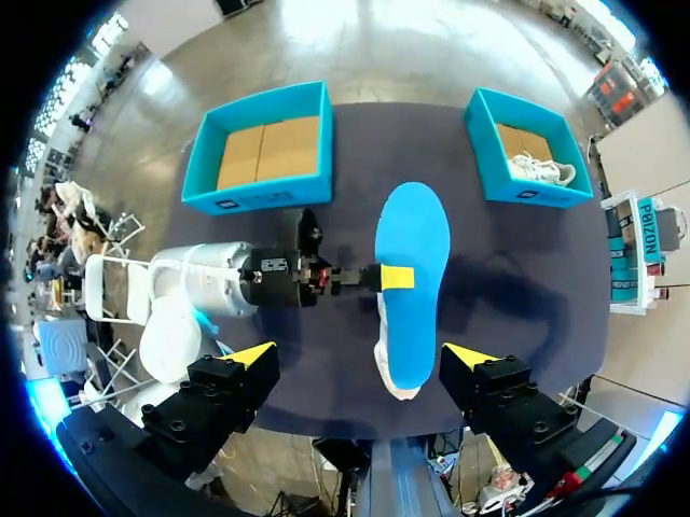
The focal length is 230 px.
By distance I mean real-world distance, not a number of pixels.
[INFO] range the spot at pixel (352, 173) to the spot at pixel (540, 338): 72 cm
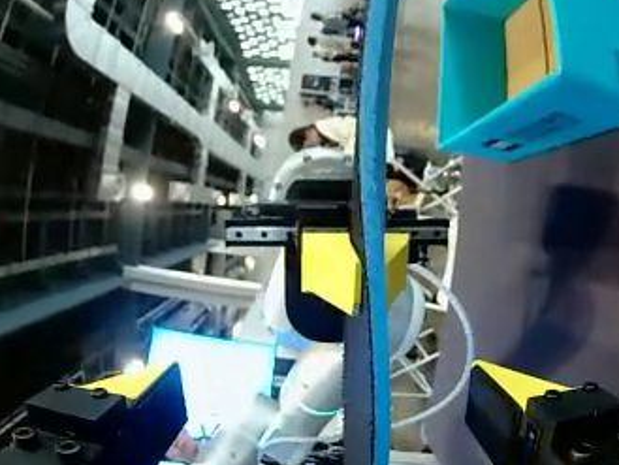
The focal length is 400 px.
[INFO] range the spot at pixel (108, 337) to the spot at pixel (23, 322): 211 cm
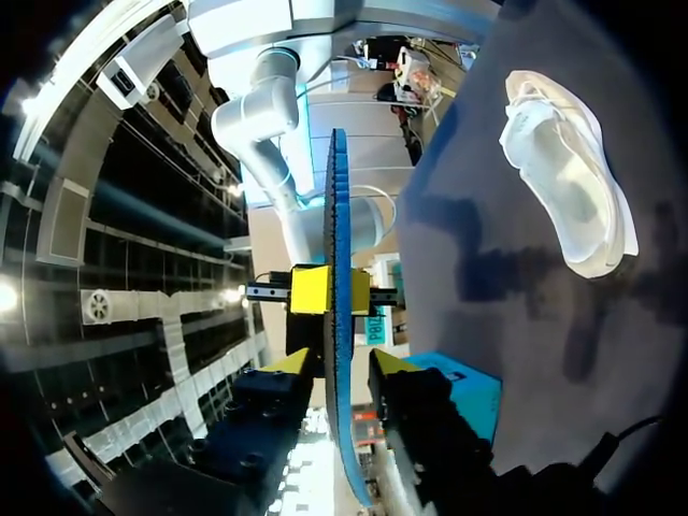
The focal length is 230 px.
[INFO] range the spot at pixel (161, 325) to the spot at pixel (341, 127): 400 cm
